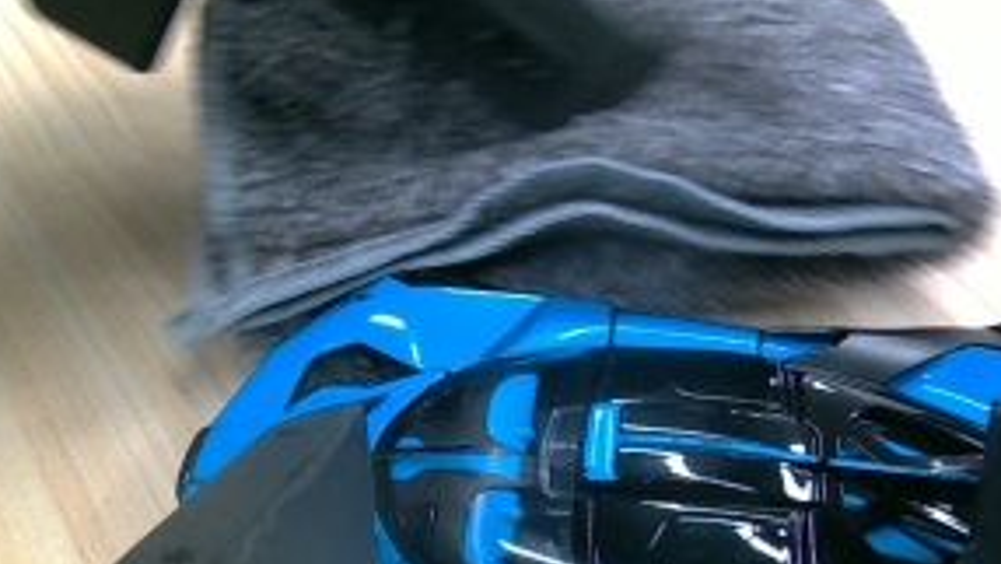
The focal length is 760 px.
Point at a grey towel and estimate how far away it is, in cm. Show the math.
Pixel: (782, 162)
Endpoints: (209, 161), (953, 119)
Apparent span = √((953 − 209)² + (161 − 119)²) = 745 px
True span ≈ 13.5 cm
Distance = focal length × true span / apparent span = 760 × 13.5 / 745 = 13.8 cm
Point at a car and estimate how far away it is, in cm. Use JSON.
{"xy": [673, 488], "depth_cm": 9.7}
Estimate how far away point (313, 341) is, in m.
0.121
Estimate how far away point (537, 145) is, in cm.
13.0
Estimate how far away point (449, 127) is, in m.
0.129
